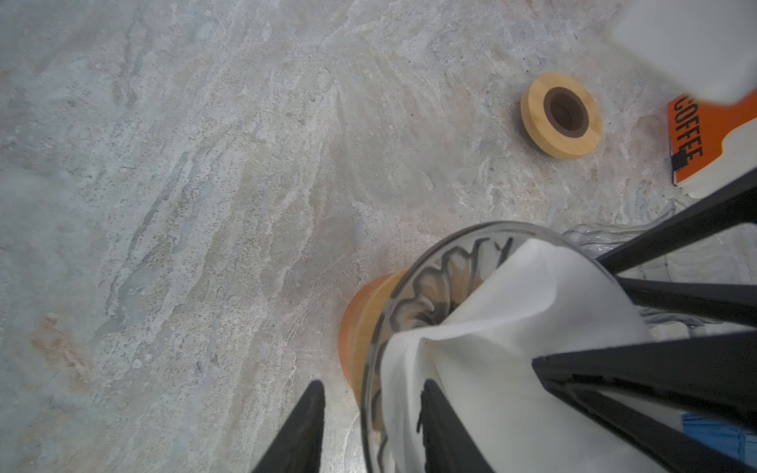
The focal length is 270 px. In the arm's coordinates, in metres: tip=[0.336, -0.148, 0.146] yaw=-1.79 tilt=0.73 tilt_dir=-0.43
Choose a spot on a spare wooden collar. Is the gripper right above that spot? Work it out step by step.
Spare wooden collar: at (561, 114)
Spot straight below the gripper: (370, 395)
Offset right in the picture ~ 0.251 m
Offset up in the picture ~ 0.235 m
Picture right, in the arm's axes = (cos(yaw), sin(yaw)) = (cos(-1.79), sin(-1.79)) = (-0.217, -0.976)
Picture up, in the arm's axes = (-sin(yaw), cos(yaw)) = (0.976, -0.217)
Move = offset right * picture right + offset up * picture up = 0.251 * (-0.217, -0.976) + 0.235 * (0.976, -0.217) = (0.175, -0.296) m
Goal = tip + move = (0.336, -0.148) + (0.175, -0.296) = (0.511, -0.444) m
Length of the move = sqrt(0.175**2 + (-0.296)**2) = 0.344 m
Lined up (within 0.02 m)? 0.344 >= 0.02, so no
